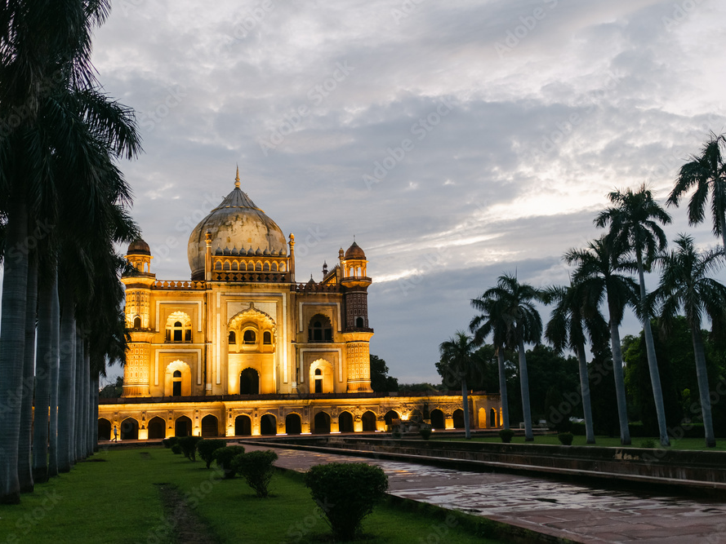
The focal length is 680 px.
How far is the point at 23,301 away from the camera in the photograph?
42.4ft

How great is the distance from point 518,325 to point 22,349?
29.9 m

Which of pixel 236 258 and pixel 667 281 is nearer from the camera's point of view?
pixel 667 281

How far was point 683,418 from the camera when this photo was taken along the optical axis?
1651 inches

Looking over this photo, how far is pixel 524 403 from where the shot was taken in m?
37.7

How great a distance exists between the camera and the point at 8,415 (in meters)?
12.4

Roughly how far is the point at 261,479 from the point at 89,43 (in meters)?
8.13

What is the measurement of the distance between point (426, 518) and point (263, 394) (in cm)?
4259

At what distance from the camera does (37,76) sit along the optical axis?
10106 millimetres

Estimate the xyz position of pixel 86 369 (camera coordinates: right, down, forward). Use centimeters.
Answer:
(-1108, 393, 2726)

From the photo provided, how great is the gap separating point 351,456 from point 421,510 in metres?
13.0

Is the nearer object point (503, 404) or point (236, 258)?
point (503, 404)

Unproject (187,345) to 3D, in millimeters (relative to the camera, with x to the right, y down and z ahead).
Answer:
(-13340, 5585, 51695)

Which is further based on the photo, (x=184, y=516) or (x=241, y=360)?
(x=241, y=360)

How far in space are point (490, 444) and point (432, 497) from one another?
12522 mm

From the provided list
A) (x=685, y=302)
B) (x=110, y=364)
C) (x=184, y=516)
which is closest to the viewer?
(x=184, y=516)

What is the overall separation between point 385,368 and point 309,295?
2630 cm

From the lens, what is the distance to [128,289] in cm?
5058

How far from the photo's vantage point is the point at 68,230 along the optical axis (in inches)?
525

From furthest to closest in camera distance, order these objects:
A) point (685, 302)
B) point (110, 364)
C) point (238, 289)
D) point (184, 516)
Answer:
point (238, 289)
point (110, 364)
point (685, 302)
point (184, 516)

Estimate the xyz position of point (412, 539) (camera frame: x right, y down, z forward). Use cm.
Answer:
(57, 307, 783)

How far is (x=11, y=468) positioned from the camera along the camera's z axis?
39.9 ft

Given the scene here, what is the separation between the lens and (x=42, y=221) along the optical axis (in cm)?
1320
